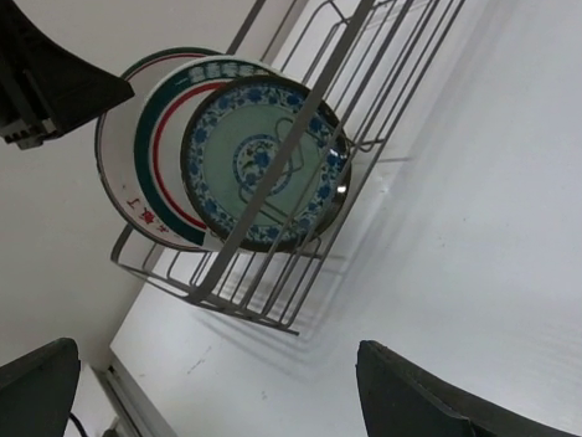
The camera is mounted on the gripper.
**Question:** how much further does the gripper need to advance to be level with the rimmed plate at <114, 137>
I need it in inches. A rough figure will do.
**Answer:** roughly 13 in

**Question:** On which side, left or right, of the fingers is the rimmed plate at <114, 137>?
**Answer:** left

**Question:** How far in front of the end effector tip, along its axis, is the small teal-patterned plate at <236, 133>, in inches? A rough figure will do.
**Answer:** roughly 11 in

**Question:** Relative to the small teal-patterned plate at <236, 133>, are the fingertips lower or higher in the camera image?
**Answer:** lower

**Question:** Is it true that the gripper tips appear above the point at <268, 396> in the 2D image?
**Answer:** yes

